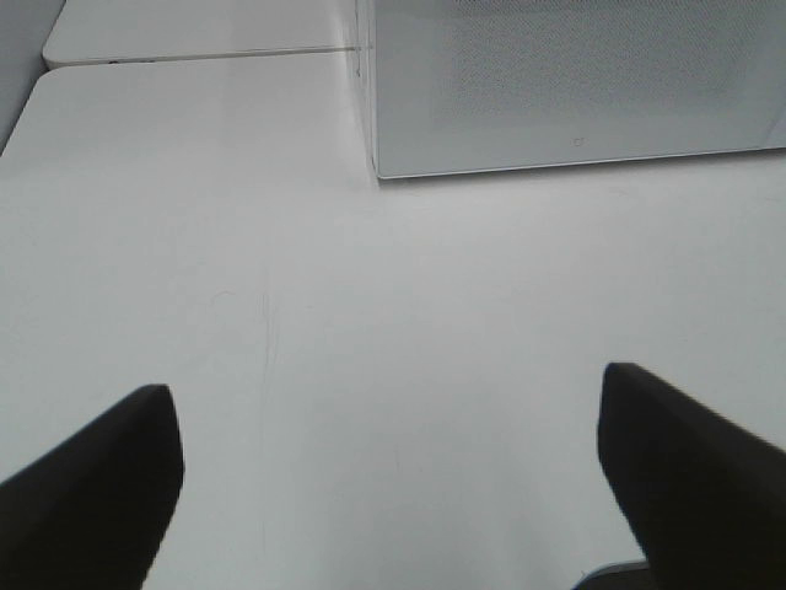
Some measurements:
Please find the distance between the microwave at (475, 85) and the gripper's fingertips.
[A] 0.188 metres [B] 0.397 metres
B

